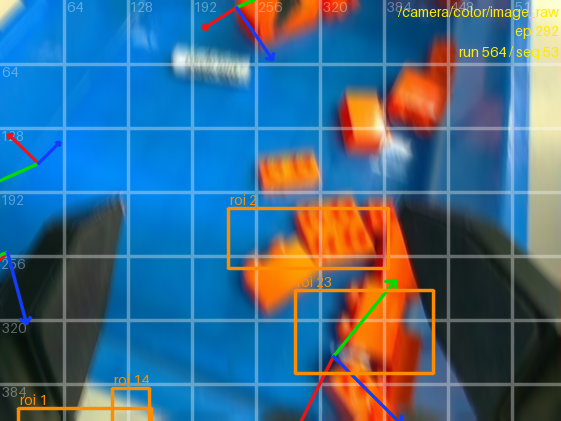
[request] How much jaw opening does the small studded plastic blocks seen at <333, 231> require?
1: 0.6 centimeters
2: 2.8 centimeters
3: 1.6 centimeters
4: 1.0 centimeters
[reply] 2
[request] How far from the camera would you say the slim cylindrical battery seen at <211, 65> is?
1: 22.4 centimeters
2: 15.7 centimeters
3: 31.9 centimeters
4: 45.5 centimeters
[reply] 1
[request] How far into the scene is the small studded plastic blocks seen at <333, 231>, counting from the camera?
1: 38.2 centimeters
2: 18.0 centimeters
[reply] 2
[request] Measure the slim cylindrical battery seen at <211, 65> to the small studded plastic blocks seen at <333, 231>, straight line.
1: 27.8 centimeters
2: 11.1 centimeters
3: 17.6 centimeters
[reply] 2
